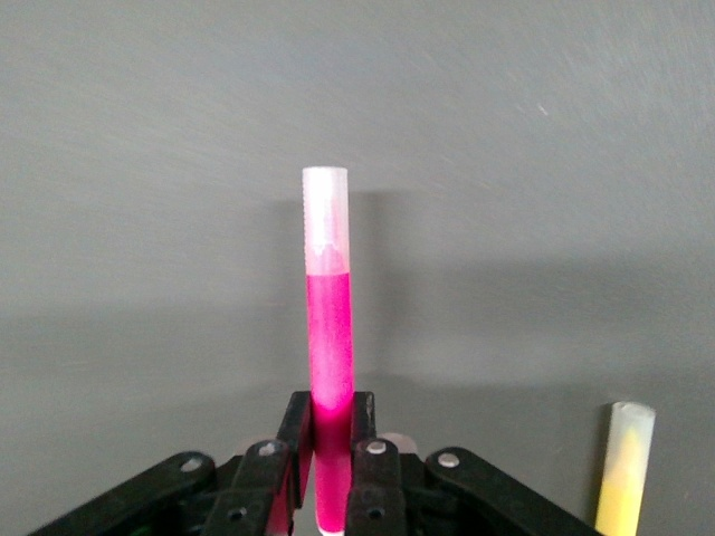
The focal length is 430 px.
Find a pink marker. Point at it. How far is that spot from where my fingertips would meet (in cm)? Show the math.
Where the fingertips would meet: pixel (333, 436), depth ≈ 16.4 cm
Pink marker: pixel (324, 183), depth ≈ 13.8 cm
Ahead = object depth - fingertip depth = 13.8 - 16.4 = -2.6 cm
Right of the fingertips ≈ -0.1 cm
Down from the fingertips ≈ -9.1 cm
Straight-line distance = sqrt(ahead^2 + right^2 + down^2) = sqrt((-2.6)^2 + (-0.1)^2 + (-9.1)^2) = 9.5 cm
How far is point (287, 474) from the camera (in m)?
0.115
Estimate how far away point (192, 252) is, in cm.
19.1
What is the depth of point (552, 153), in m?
0.177
